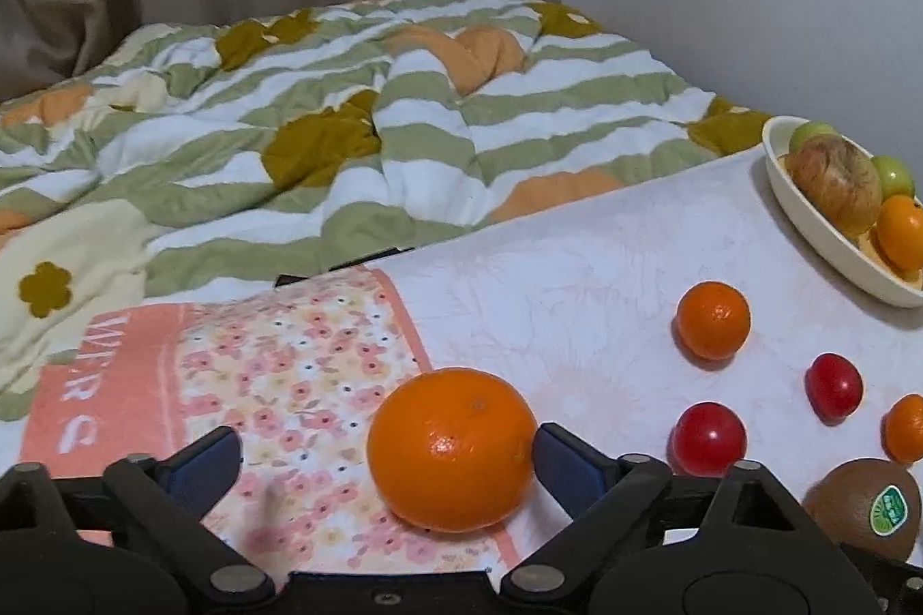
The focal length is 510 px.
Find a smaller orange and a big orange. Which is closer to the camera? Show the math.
Smaller orange: at (713, 311), depth ≈ 19.4 cm
Big orange: at (451, 437), depth ≈ 15.2 cm
Comparison: 15.2 < 19.4
Closer: big orange
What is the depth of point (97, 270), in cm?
51.2
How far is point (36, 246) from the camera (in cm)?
49.5
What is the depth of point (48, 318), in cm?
47.4
